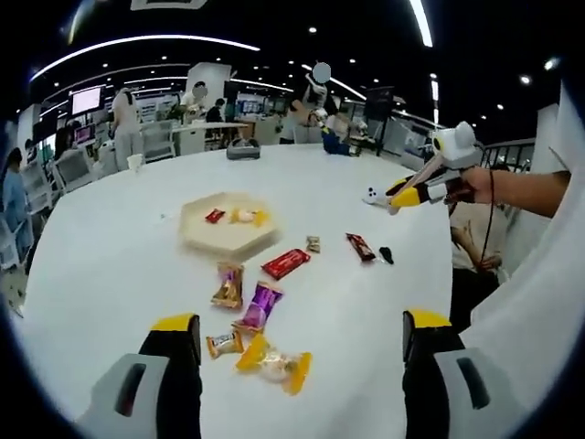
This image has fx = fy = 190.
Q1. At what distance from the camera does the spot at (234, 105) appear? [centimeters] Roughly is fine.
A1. 319

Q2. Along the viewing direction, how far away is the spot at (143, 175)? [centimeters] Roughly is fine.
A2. 58

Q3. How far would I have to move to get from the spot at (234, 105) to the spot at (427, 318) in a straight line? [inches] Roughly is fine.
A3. 164

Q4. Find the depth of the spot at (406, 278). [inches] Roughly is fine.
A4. 13

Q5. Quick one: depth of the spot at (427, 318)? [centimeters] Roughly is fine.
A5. 8

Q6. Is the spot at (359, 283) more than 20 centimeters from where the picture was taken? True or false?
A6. true

